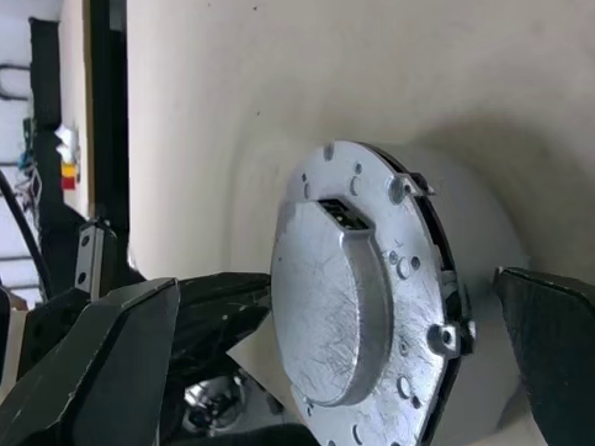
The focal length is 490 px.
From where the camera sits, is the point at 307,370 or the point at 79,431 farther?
the point at 307,370

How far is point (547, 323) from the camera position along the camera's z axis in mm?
84

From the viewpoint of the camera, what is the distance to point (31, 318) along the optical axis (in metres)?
0.18

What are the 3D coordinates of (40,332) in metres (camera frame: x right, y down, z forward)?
(-0.096, 0.041, 0.176)

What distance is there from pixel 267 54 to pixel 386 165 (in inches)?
6.11

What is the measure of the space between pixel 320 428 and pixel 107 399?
3.71 inches

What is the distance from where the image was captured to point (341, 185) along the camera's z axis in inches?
4.83

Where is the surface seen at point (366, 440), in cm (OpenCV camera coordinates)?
(1.8, 5.6, 12.5)

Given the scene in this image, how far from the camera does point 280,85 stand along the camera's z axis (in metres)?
0.23

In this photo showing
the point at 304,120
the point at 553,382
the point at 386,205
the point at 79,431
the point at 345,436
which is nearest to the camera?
the point at 79,431

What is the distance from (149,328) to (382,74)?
0.397ft

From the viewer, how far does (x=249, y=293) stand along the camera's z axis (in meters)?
0.17

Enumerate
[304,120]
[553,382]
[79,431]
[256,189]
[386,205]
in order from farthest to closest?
[256,189] > [304,120] > [386,205] > [553,382] > [79,431]

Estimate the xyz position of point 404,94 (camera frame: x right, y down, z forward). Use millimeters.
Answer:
(34, -41, 158)

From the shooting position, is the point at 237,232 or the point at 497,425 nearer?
the point at 497,425

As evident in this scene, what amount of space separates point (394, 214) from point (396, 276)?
0.01 meters

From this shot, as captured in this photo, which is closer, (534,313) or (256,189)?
(534,313)

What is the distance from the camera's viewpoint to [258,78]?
0.25 meters

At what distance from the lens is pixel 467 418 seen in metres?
0.11

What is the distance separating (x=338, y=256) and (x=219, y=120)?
0.21m

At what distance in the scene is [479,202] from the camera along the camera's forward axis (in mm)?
109

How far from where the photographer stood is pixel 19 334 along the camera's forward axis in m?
0.17

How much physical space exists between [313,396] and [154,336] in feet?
0.20
